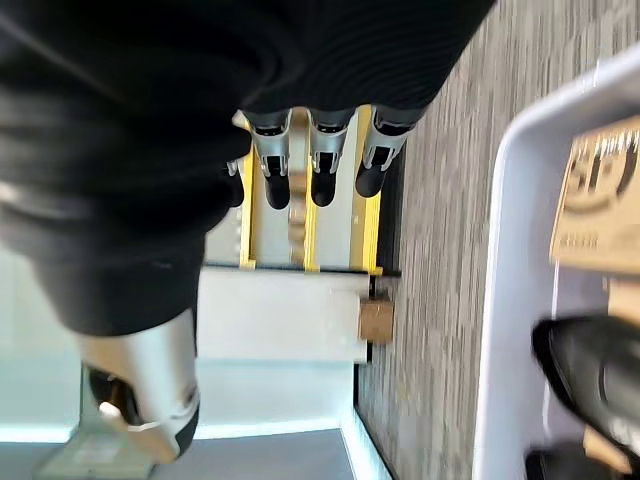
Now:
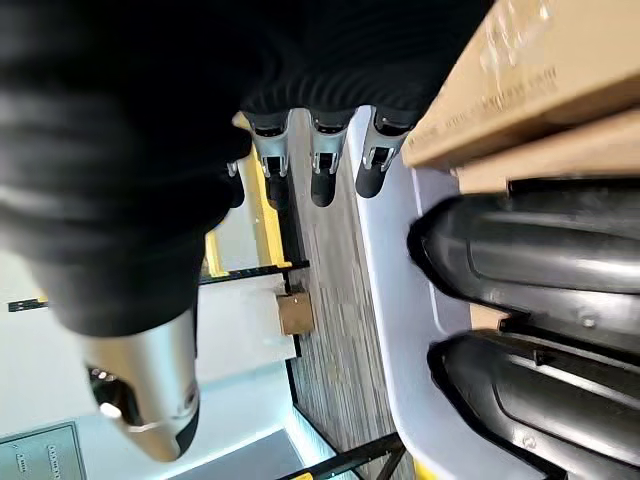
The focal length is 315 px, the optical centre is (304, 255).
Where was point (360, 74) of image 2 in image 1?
on the gripper
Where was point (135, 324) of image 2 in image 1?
on the gripper
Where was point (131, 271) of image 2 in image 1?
on the gripper
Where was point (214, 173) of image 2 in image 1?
on the gripper
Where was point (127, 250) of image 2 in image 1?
on the gripper
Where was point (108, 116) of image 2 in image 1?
on the gripper
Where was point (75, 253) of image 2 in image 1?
on the gripper
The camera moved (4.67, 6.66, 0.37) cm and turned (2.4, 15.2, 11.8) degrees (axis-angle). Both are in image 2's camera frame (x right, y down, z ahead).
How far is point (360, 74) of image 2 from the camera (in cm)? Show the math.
In image 1: it moves with the camera, so can't triangulate
Depth ≈ 8.5 cm
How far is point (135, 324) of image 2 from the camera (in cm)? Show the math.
In image 1: it moves with the camera, so can't triangulate
Depth ≈ 9.2 cm
